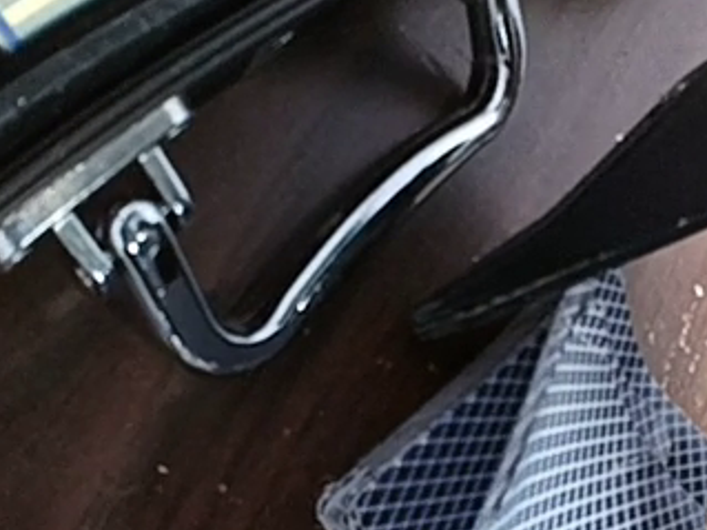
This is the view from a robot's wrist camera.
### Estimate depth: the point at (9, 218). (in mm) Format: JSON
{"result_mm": 82}

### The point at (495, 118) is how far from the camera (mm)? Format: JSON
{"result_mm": 153}

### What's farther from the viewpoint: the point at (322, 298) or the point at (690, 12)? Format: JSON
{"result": "point at (690, 12)"}

